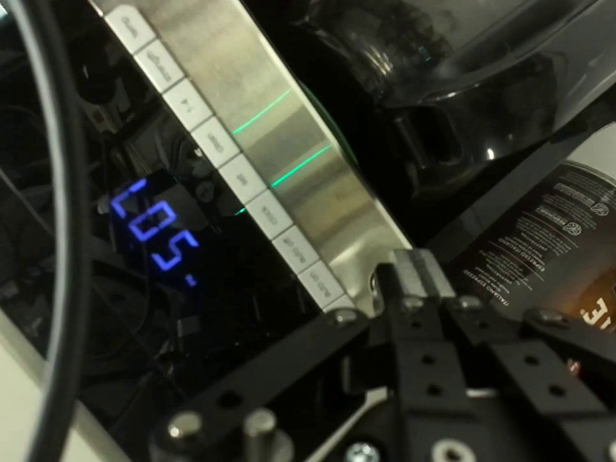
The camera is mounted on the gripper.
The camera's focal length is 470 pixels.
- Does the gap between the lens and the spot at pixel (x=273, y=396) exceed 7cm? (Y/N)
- Y.
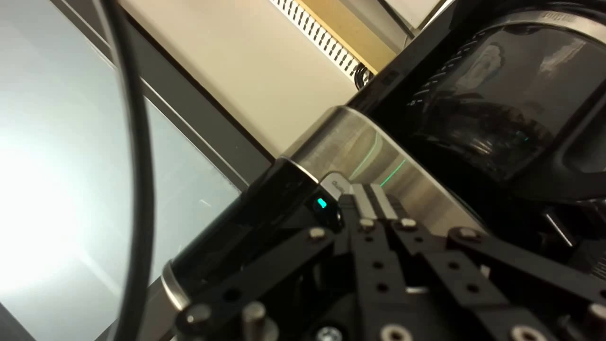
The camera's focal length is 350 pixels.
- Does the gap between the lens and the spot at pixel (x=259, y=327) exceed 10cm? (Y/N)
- N.
